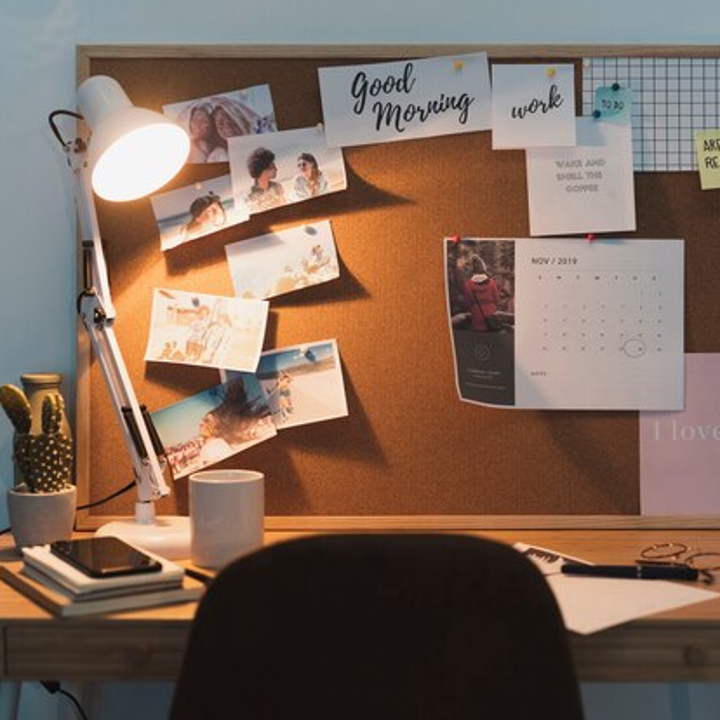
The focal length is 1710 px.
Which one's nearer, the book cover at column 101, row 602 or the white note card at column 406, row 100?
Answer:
The book cover
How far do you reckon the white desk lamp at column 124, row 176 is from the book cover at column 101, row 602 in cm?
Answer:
Approximately 52 cm
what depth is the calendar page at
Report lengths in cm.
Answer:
Approximately 213 cm
